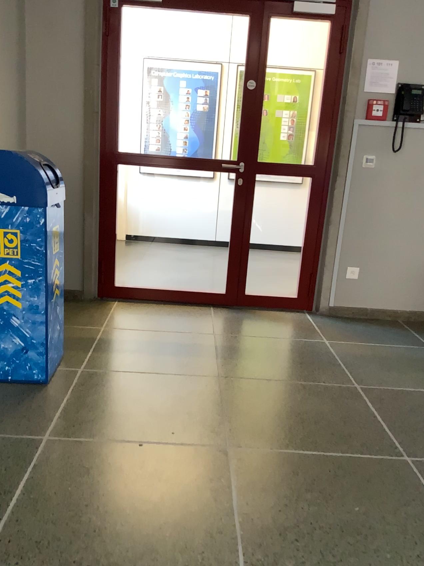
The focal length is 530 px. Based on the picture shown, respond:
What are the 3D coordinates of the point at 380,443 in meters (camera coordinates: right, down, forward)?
(0.70, 0.67, 2.24)

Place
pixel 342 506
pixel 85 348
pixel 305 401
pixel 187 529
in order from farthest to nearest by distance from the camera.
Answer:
1. pixel 85 348
2. pixel 305 401
3. pixel 342 506
4. pixel 187 529

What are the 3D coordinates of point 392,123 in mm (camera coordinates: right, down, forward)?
(1255, -1108, 3743)

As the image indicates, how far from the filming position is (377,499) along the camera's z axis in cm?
187

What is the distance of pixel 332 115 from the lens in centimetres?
379

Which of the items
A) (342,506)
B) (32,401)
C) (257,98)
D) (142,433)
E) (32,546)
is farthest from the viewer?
(257,98)

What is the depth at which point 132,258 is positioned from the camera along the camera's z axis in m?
4.81

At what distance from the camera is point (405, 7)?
3610 millimetres

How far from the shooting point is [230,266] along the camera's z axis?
13.3 feet

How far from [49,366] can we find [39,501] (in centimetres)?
100

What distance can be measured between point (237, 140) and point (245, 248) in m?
0.79

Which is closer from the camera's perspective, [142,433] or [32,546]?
[32,546]

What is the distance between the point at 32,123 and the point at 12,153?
1.45 m

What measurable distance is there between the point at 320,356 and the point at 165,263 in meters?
1.96

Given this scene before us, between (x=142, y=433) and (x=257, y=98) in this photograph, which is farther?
(x=257, y=98)

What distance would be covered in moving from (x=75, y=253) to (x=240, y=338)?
1424 millimetres

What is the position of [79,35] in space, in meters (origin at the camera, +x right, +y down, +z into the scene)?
(-0.88, -1.65, 3.57)

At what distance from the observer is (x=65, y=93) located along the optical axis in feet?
12.1

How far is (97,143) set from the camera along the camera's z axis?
376 cm

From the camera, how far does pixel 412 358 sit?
3.27m

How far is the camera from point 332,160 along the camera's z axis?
3.87 meters

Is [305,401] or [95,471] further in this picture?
[305,401]

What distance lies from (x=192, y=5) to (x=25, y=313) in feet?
7.97
